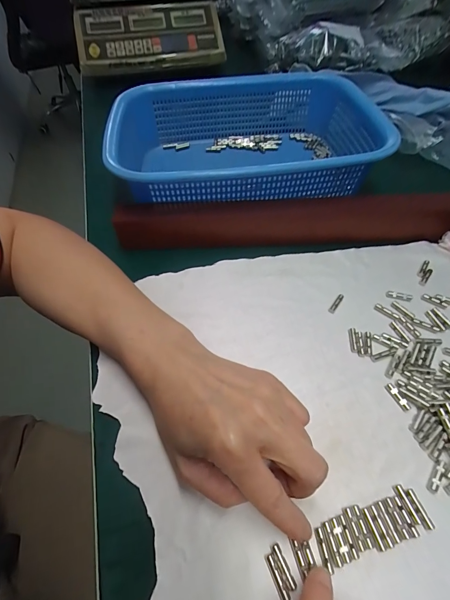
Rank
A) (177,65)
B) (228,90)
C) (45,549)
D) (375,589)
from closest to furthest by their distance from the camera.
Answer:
(375,589)
(45,549)
(228,90)
(177,65)

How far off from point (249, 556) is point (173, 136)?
0.451 metres

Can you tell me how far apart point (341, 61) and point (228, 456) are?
0.556 m

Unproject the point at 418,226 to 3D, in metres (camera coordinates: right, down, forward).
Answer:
(0.194, -0.074, 0.291)

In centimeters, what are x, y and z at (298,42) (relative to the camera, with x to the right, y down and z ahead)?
(10.9, -38.2, 43.2)

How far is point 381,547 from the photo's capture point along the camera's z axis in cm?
16.1

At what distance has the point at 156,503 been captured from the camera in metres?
0.178

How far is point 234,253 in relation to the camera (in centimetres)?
29.5

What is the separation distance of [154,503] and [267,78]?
1.522 ft

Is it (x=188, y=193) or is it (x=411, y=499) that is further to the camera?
(x=188, y=193)

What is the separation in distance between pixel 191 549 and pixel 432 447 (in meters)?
0.162

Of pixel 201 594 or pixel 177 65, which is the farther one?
pixel 177 65

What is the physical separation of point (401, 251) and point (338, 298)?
0.095m

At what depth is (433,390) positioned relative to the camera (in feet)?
0.685

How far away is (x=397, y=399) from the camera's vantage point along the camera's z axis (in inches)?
8.18

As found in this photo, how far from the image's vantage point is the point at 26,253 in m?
0.237

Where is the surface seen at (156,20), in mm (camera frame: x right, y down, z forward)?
(-115, -472, 490)

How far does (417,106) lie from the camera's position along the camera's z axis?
405 millimetres

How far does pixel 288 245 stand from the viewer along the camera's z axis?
298mm

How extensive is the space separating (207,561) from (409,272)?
0.275 m

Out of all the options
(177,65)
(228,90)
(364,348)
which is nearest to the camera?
(364,348)

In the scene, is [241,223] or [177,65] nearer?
[241,223]

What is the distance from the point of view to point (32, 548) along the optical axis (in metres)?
0.262
